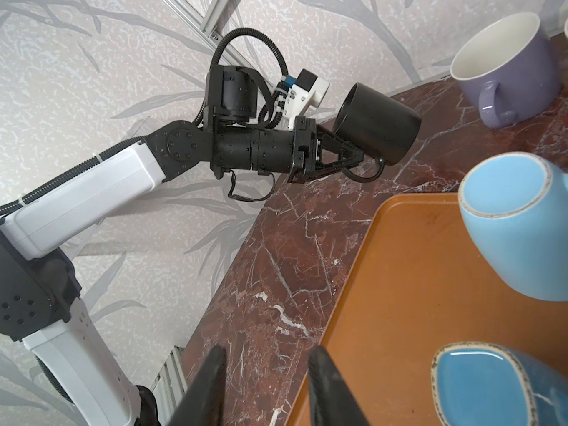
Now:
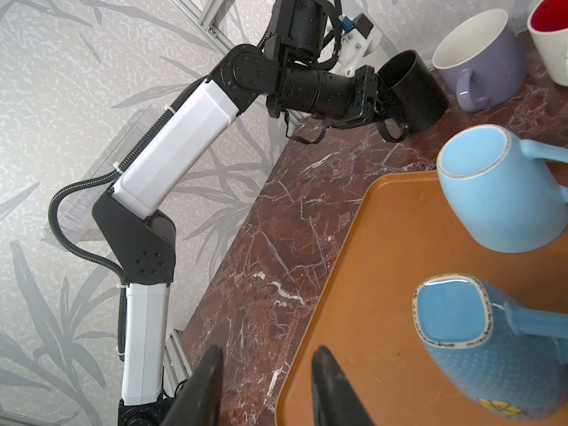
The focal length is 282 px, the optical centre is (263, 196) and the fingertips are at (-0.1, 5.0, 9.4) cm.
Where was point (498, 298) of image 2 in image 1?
[542, 383]
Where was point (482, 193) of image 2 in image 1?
[515, 236]
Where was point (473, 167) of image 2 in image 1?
[505, 206]
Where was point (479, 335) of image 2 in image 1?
out of view
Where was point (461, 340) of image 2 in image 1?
out of view
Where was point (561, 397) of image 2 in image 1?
out of view
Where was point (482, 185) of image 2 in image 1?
[515, 226]
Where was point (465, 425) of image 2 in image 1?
out of view
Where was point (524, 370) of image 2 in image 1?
out of view
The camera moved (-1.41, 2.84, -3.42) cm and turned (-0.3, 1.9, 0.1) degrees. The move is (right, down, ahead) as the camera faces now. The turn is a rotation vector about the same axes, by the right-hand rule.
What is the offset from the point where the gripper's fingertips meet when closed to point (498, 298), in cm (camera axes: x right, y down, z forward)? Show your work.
In image 1: (542, 383)
Lens distortion: small
With the camera's turn undone = (542, 383) rotated by (0.3, -1.9, -0.1) degrees = (523, 375)
Shift in y = 375 - 298 = 77 px
Pixels from centre = 375 - 196 = 179 px
Depth = (focal length × move down - pixels from centre × move ahead) / shift = (282 × 2.84 - 179 × (-3.42)) / 77 = (800.88 - (-612.18)) / 77 = 1413.06 / 77 = 18.4 cm
Right of the camera ≈ 15.4 cm
Down from the camera ≈ 6.2 cm
Offset = (right, down, depth) - fingertips = (15.4, 6.2, 18.4) - (-0.1, 5.0, 9.4) = (15.5, 1.2, 9.0) cm
Would the fingertips close on that exact spot? no
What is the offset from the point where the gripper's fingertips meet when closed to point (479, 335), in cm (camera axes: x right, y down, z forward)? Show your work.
In image 1: out of view, so can't triangulate
Estimated depth ≈ 18.0 cm
Right of the camera ≈ 13.9 cm
Down from the camera ≈ 8.3 cm
Offset = (right, down, depth) - fingertips = (13.9, 8.3, 18.0) - (-0.1, 5.0, 9.4) = (14.0, 3.3, 8.6) cm
Would the fingertips close on that exact spot? no
